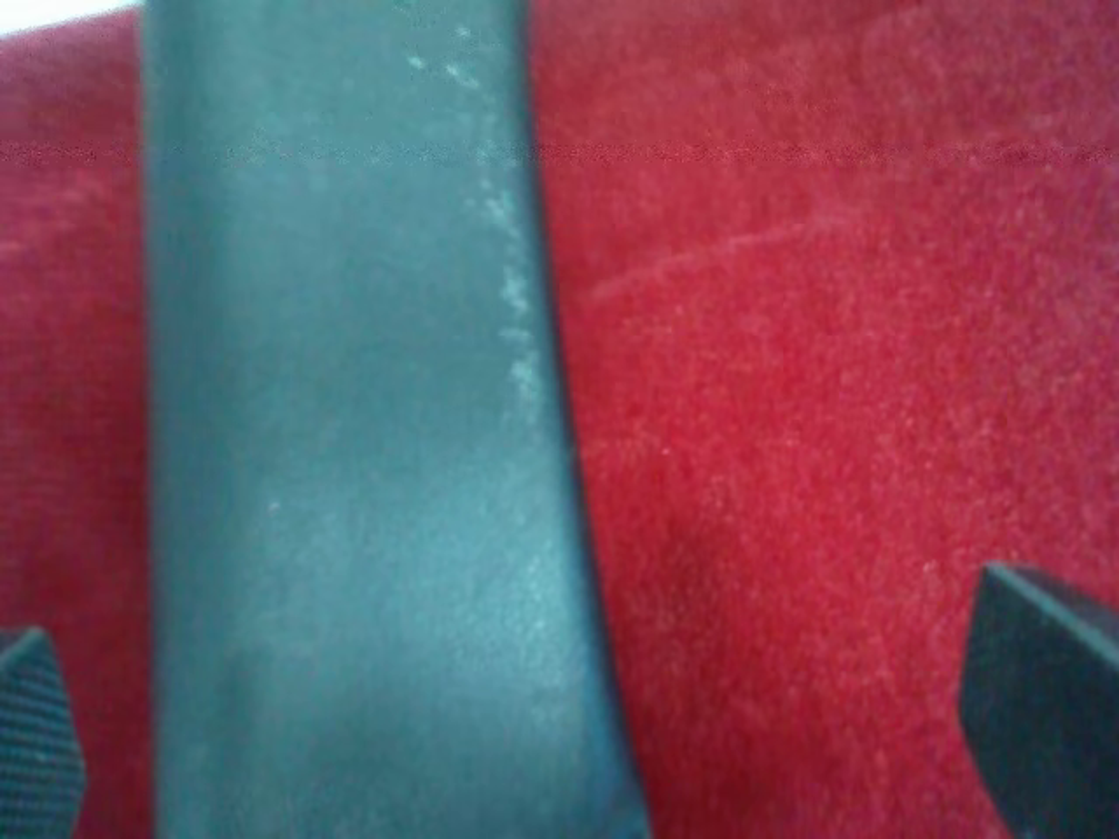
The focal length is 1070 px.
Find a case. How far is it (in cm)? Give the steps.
Position in the image: (350, 437)
Endpoints: (151, 423), (565, 416)
Apparent size = √((565 − 151)² + (423 − 416)²) = 414 px
Actual size ≈ 6.5 cm
Depth = focal length × actual size ÷ apparent size = 1070 × 6.5 ÷ 414 = 16.8 cm
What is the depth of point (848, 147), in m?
0.203
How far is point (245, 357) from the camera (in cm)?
16.5
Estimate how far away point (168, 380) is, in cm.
17.0
